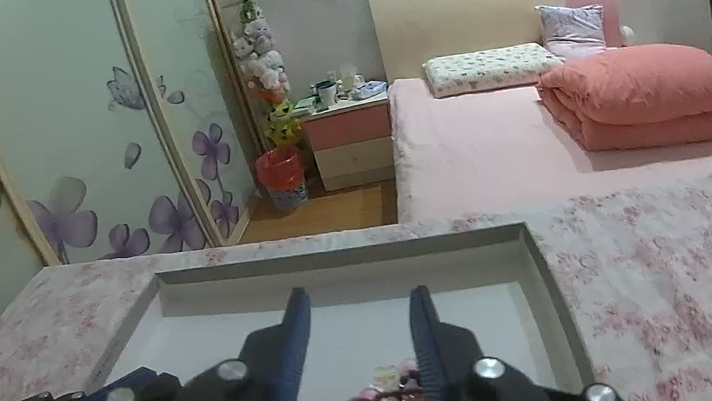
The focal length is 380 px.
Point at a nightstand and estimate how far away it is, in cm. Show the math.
Position in the image: (349, 137)
Edge pixels: (342, 100), (359, 185)
Span in pixels = sqrt((359 - 342)^2 + (185 - 100)^2) = 87 px
Actual span: about 47.0 cm
Distance = focal length * actual span / span in pixels = 380 * 47.0 / 87 = 205.3 cm
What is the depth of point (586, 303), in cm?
22.1
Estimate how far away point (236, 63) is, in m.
2.11
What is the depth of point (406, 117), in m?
1.54
